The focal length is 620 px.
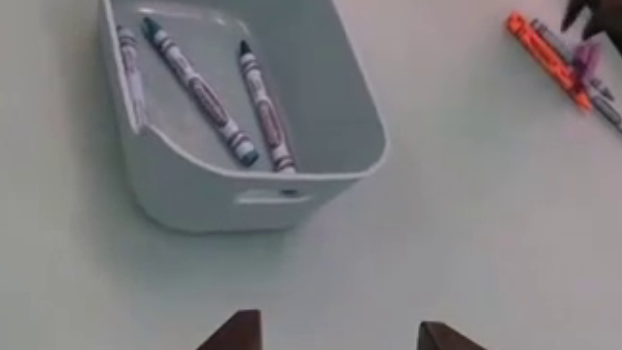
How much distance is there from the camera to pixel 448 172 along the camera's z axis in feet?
1.212

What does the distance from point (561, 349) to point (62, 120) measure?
27.4 cm

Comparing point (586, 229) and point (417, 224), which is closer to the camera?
point (417, 224)

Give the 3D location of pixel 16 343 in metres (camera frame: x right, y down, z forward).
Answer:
(-0.101, 0.057, 0.205)

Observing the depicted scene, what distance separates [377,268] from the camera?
0.301 meters

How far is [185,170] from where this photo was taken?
22.1 centimetres

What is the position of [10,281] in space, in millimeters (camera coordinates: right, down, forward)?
(-108, 38, 217)

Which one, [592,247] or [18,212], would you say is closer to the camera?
[18,212]

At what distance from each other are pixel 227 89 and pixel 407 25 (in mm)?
172

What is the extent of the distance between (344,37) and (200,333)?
0.148 m

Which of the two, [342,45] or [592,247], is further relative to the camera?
[592,247]

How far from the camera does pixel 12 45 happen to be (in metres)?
0.279

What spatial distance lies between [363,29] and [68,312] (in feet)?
0.887

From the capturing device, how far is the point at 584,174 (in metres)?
0.439

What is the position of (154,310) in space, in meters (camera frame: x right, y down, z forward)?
(-0.061, 0.052, 0.236)

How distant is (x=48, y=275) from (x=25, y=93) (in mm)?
88

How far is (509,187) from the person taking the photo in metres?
0.390

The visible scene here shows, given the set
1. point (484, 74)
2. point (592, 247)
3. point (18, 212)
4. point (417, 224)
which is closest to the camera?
point (18, 212)

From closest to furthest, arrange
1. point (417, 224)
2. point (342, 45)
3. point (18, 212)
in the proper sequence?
point (18, 212) → point (342, 45) → point (417, 224)

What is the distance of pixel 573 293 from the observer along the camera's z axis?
0.360 meters

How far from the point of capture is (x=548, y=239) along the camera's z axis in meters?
0.378

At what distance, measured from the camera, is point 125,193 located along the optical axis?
0.262 metres

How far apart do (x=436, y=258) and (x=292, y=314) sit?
3.79 inches
